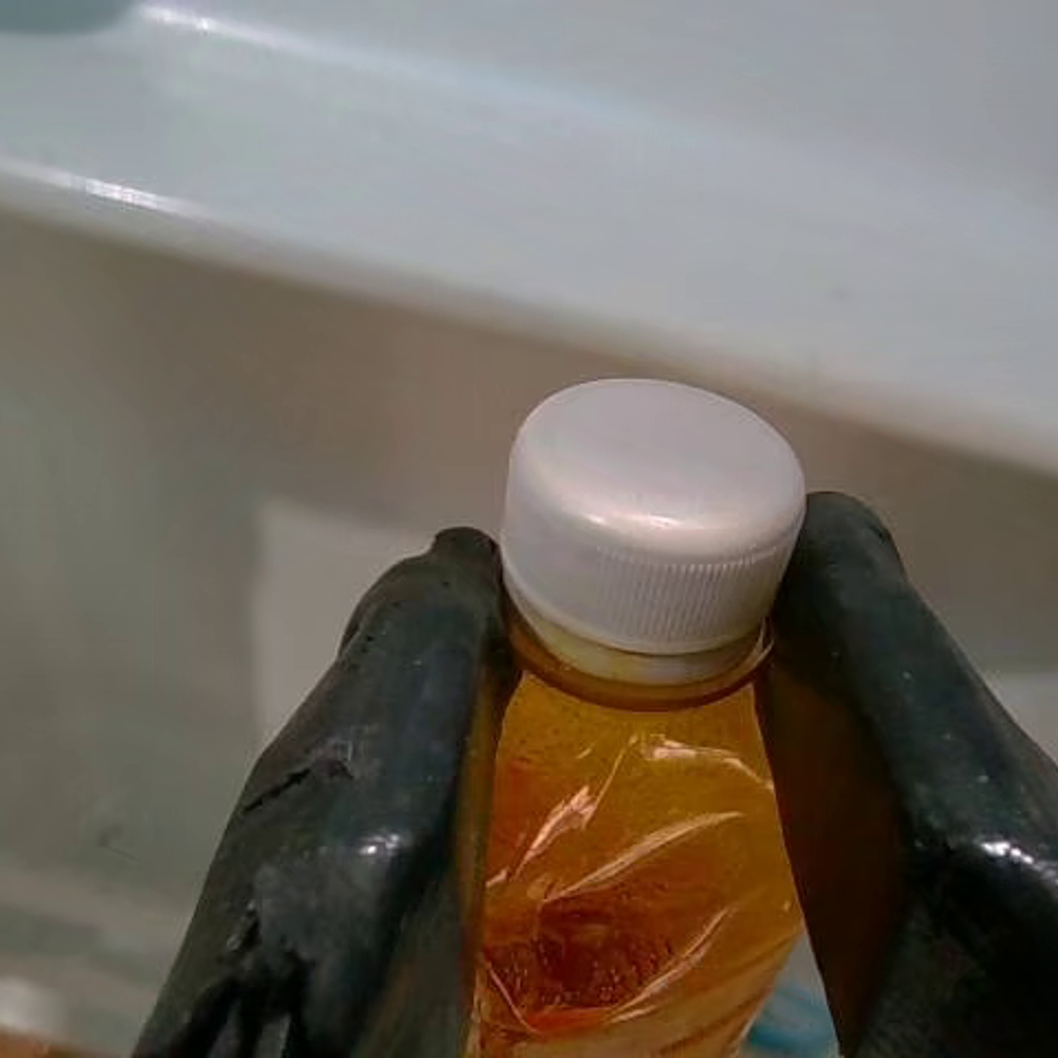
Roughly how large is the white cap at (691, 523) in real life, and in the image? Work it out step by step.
Real size ≈ 2.6 cm
Edges: (507, 493), (794, 541)
Size in pixels = √((794 − 507)² + (541 − 493)²) = 291 px
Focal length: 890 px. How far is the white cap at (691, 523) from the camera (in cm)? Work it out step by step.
Distance = focal length × real size ÷ size in pixels = 890 × 2.6 ÷ 291 = 8.0 cm
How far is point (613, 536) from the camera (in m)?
0.073
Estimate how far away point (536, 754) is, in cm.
8.8
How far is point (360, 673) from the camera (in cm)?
6.7
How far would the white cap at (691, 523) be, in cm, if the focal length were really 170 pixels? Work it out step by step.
Distance = focal length × real size ÷ size in pixels = 170 × 2.6 ÷ 291 = 1.5 cm
